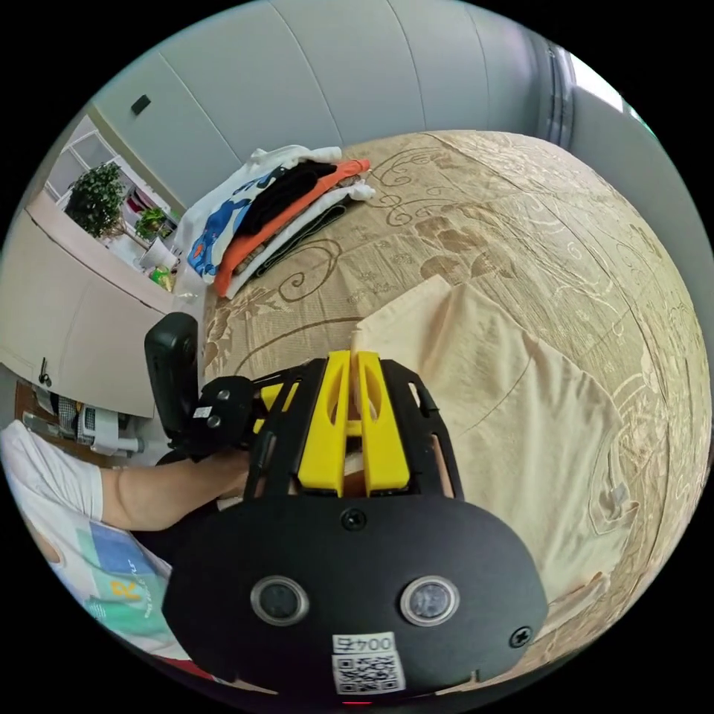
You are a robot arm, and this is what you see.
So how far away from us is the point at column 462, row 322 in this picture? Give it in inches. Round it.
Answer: About 13in from the camera.
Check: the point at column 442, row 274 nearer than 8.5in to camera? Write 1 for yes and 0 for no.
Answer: 0
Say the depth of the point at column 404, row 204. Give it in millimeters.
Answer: It's roughly 446mm from the lens.
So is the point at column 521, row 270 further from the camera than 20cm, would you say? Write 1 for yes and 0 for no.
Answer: 1
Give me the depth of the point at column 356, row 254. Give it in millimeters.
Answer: Roughly 425mm.
